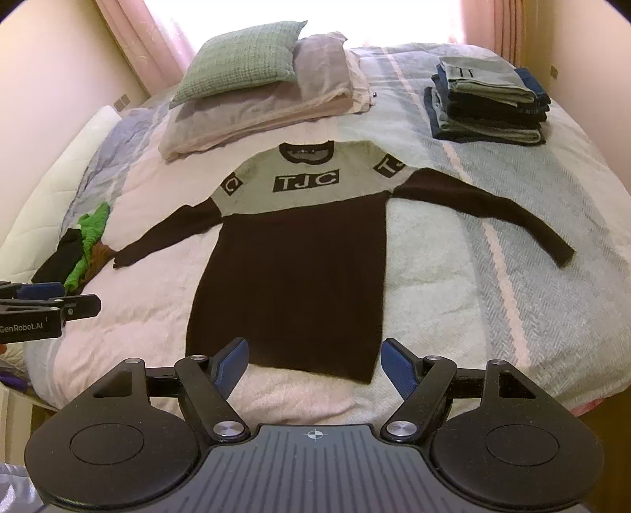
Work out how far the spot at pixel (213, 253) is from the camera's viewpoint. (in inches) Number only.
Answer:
24.3
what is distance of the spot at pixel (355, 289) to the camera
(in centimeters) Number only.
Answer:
47.5
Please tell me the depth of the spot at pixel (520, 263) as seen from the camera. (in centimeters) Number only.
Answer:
42.3
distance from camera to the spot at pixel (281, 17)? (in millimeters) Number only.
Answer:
1274
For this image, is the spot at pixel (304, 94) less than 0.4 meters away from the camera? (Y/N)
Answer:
N
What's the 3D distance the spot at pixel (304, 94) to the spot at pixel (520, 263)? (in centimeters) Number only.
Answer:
73.2
